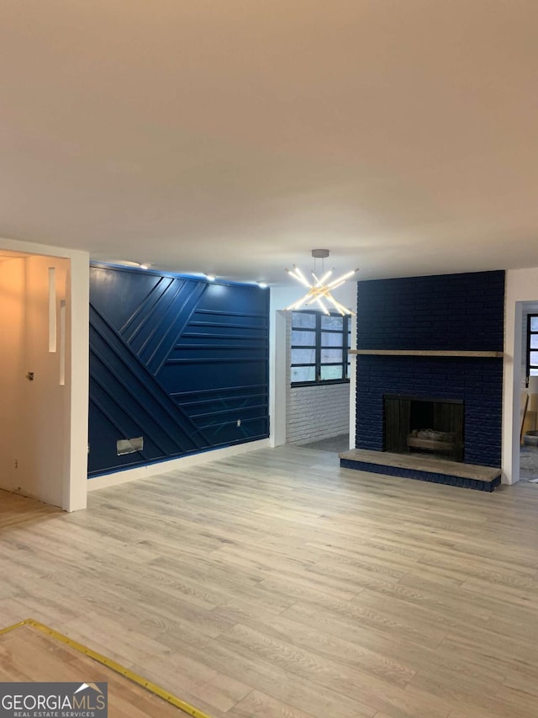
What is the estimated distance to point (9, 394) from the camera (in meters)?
5.28

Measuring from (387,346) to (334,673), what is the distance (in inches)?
186

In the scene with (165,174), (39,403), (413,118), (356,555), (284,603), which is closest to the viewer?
(413,118)

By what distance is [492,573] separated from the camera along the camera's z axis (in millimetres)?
3512

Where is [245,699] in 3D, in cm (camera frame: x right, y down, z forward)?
(-10, 143, 224)

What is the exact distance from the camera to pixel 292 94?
167cm

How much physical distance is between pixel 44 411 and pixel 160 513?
1428 millimetres

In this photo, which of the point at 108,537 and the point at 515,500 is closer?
the point at 108,537

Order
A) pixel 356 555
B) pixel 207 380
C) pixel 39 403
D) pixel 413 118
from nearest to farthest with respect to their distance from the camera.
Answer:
pixel 413 118 → pixel 356 555 → pixel 39 403 → pixel 207 380

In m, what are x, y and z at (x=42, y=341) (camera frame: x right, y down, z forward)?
(-2.09, -0.16, 4.93)

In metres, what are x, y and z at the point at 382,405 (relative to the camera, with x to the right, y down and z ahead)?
(1.43, 0.59, 6.78)

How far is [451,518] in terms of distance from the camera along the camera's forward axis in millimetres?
4617

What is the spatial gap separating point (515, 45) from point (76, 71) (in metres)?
1.21

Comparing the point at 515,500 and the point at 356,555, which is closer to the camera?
the point at 356,555

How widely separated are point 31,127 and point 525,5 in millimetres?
1651

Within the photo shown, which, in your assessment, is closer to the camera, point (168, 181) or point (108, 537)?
point (168, 181)

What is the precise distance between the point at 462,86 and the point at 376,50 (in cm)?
36

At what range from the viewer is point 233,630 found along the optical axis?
2.79 metres

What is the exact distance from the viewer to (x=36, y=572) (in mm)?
3459

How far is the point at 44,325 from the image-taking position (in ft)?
16.1

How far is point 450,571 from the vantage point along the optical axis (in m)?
3.56

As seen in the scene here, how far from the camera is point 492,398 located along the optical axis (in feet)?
19.4

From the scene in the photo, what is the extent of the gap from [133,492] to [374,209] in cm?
372
